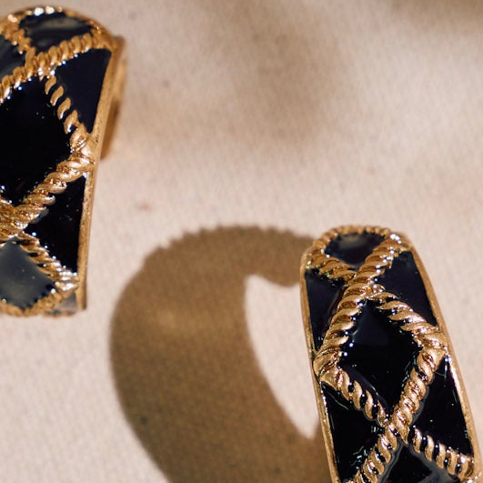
Input: Estimate the camera's range to the incomplete hoop earring at column 31, row 159. In inches, please. Answer in JSON.
Output: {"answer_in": 4}
